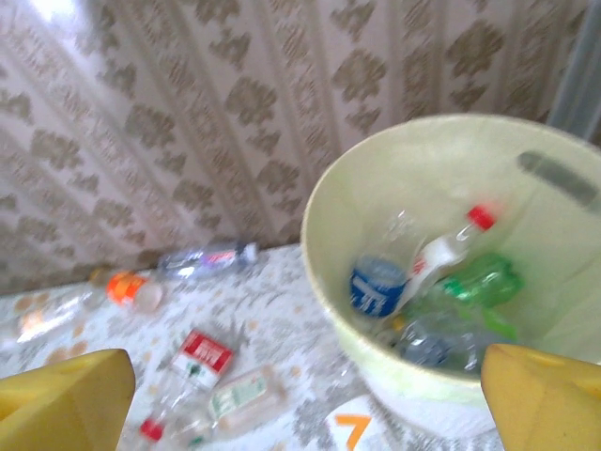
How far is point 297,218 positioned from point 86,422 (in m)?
0.58

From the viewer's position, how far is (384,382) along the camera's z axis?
259mm

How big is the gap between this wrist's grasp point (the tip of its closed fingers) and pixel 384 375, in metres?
0.18

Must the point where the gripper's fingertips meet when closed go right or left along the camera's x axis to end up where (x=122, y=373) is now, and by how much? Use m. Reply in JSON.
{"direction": "left", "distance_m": 0.046}

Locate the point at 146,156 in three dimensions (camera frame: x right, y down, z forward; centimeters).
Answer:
(-22.4, -9.8, 52.3)

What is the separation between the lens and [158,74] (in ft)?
1.43

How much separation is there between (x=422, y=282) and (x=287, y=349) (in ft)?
0.79

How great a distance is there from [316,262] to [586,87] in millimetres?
431

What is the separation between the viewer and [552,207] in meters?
0.36

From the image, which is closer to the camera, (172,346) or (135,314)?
(172,346)

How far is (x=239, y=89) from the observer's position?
1.506ft

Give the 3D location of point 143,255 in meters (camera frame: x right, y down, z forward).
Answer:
(-0.304, 0.057, 0.693)

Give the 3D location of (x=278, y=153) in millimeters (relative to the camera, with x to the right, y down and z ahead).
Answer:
(-36, -105, 538)

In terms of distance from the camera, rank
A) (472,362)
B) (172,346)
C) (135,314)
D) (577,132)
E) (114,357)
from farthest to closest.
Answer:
(135,314)
(172,346)
(577,132)
(472,362)
(114,357)

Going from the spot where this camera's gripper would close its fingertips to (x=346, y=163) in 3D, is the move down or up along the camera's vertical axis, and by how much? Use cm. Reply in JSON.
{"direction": "up", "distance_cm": 9.7}

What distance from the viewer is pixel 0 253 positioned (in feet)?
2.15

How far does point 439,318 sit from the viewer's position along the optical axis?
284mm

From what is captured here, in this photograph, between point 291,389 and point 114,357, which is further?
point 291,389

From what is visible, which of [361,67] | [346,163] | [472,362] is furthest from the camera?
[361,67]

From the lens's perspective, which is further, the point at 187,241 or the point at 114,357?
the point at 187,241

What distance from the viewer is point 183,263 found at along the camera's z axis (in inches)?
26.07

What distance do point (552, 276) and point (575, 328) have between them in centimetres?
5.6

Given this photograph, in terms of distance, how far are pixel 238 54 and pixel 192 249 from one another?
1.221 feet

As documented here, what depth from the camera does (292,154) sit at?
542 mm

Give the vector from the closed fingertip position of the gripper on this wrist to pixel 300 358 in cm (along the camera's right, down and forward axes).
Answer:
(-0.5, 16.5, 45.7)

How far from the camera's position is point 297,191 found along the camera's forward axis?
600mm

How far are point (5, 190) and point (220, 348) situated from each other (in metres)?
0.40
